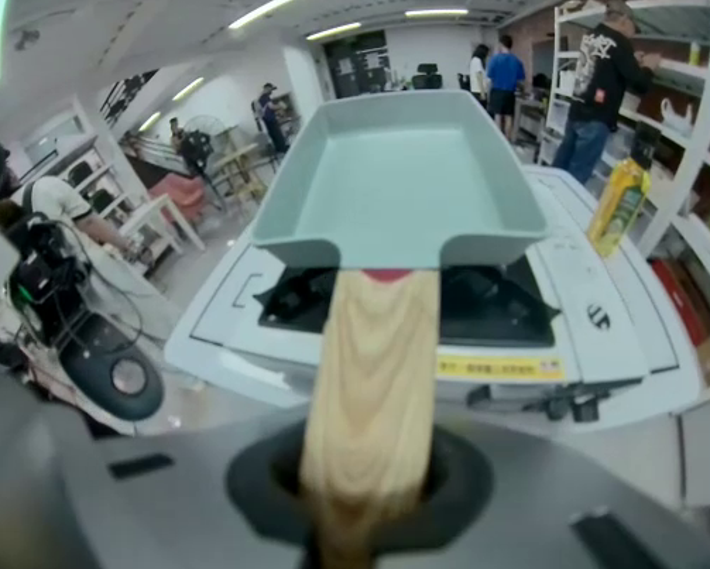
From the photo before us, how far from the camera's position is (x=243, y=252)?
42.5 cm

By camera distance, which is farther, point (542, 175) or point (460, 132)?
point (542, 175)

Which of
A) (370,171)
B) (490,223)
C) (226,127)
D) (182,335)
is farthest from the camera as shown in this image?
(226,127)

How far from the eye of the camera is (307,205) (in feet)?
0.520

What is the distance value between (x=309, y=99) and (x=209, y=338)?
5731 millimetres

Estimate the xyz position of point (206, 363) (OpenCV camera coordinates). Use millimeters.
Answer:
(-216, 112, 263)

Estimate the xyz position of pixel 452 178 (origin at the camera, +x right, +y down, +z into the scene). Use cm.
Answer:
(7.6, -8.4, 15.0)

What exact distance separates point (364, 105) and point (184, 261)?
9.887 feet

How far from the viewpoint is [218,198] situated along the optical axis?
9.887ft

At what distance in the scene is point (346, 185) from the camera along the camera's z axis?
16.0 cm

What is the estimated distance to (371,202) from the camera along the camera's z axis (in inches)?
5.91

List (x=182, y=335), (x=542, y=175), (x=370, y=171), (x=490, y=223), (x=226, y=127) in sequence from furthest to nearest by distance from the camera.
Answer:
1. (x=226, y=127)
2. (x=542, y=175)
3. (x=182, y=335)
4. (x=370, y=171)
5. (x=490, y=223)

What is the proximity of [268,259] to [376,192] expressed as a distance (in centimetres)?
29.0

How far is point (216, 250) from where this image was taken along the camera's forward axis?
7.273 ft

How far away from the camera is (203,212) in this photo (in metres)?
3.077

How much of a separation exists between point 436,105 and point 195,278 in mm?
2507

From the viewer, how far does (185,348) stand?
29.0 cm

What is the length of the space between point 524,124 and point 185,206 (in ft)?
19.930

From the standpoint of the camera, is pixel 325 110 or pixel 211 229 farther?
pixel 211 229

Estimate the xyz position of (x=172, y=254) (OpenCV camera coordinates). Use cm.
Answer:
(-260.0, -44.7, 253.3)

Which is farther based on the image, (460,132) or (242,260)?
(242,260)

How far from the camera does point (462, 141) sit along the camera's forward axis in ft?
0.552

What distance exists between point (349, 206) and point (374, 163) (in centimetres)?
5.5
